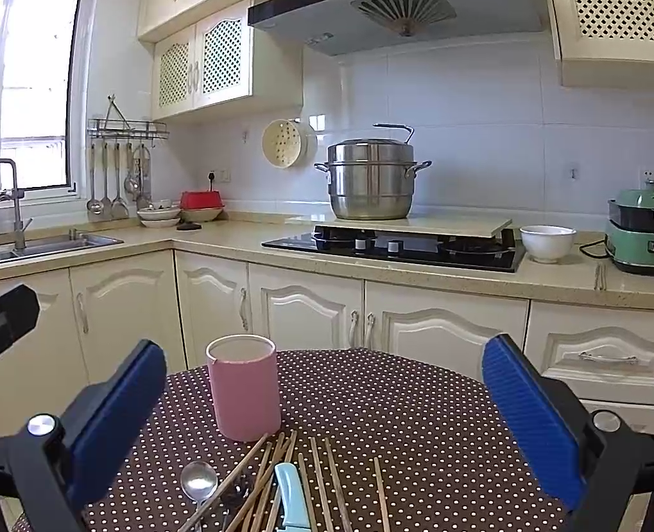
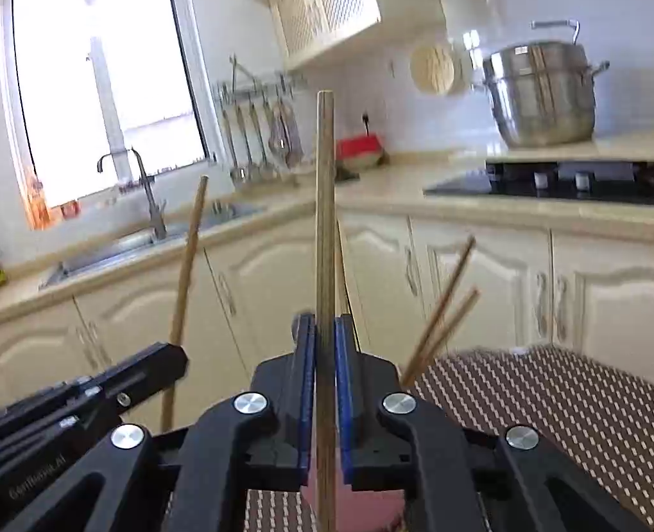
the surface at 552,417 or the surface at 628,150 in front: surface at 552,417
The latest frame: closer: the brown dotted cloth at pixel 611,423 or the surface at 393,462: surface at 393,462
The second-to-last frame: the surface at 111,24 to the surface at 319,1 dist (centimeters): 128.2
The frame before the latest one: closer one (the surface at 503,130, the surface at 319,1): surface at 319,1
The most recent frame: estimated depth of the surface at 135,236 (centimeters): 149.5
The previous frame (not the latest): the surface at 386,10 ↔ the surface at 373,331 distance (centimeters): 99.2
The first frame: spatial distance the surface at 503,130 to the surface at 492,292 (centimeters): 70.5
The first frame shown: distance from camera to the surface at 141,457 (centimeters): 38.5
